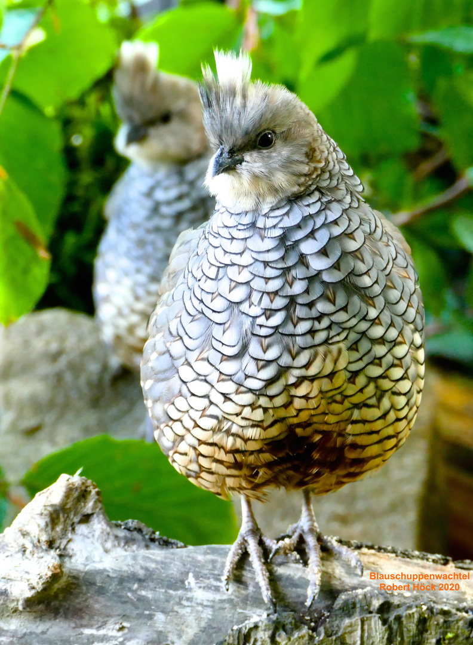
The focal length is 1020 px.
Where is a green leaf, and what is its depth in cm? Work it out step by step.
Pixel: (142, 489)
Edges: (53, 454), (235, 527)
Span in the image = √((235 - 53)² + (527 - 454)²) = 196 px
Physical span ≈ 8.5 cm
Distance = focal length · physical span / span in the image = 1020 · 8.5 / 196 = 44.2 cm
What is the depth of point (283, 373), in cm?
35.6
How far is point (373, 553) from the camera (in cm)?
41.8
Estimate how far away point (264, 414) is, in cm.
36.1
